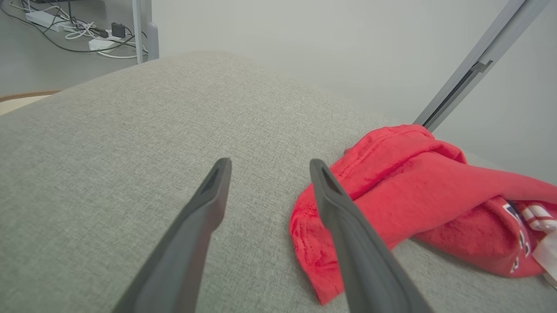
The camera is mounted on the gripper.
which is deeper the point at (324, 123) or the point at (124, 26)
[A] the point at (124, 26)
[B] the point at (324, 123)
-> A
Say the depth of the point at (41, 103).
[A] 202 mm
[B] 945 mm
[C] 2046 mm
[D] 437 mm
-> A
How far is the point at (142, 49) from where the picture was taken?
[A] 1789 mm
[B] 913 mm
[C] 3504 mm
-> B
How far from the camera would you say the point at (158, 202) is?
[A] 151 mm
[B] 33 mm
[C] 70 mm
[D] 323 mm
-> A
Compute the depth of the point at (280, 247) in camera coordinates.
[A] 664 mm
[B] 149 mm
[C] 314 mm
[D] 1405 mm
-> B
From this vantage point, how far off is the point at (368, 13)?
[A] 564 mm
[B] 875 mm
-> A
